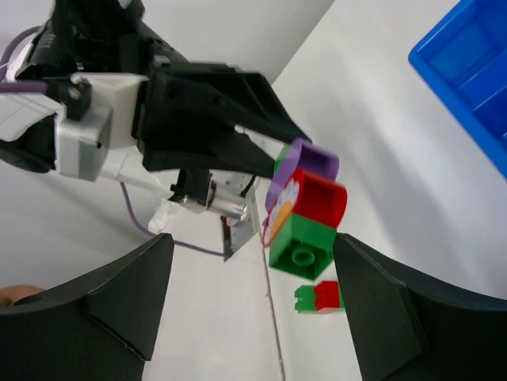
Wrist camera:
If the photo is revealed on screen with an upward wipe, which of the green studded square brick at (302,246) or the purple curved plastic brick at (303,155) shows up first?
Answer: the green studded square brick
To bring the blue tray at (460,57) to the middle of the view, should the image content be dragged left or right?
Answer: left
